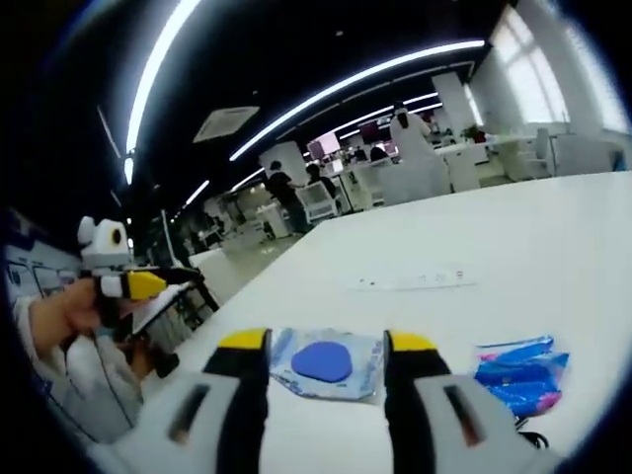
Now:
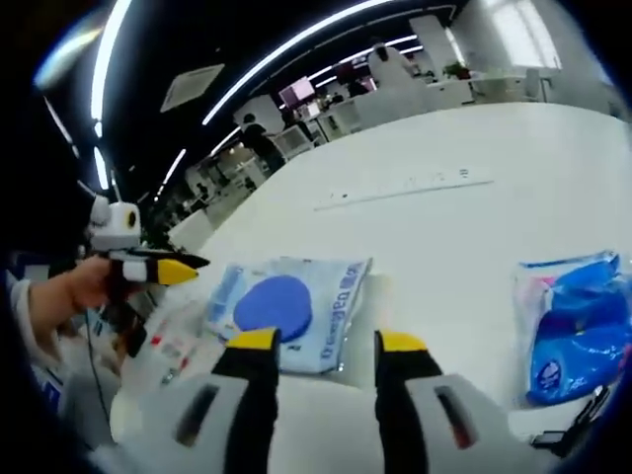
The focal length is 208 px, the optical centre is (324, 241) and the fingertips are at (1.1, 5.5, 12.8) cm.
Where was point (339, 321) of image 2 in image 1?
[371, 371]
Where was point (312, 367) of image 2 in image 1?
[354, 395]
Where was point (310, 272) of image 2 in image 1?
[350, 341]
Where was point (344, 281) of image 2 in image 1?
[374, 350]
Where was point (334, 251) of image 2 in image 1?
[365, 327]
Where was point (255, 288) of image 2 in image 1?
[308, 347]
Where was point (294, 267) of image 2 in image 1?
[339, 336]
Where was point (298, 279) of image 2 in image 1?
[342, 345]
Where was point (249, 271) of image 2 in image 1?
[302, 333]
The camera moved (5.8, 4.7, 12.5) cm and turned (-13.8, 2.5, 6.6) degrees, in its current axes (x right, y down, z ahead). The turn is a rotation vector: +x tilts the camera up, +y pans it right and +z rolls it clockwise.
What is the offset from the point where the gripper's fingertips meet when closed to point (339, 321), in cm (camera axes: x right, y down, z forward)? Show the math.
In image 1: (371, 371)
Lens distortion: too large to triangulate
Depth ~ 14.3 cm
Right of the camera ~ 1.0 cm
Down from the camera ~ 5.9 cm
From the fingertips = (right, down, depth) - fingertips = (1.0, 5.9, 14.3) - (1.1, 5.5, 12.8) = (-0.1, 0.4, 1.5) cm
Is that point where the fingertips would close? no
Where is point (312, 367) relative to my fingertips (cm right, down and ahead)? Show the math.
In image 1: (354, 395)
Lens distortion: too large to triangulate
Depth ~ 13.3 cm
Right of the camera ~ -0.9 cm
Down from the camera ~ 9.4 cm
From the fingertips = (right, down, depth) - fingertips = (-0.9, 9.4, 13.3) - (1.1, 5.5, 12.8) = (-2.0, 3.9, 0.5) cm
Is that point where the fingertips would close? no
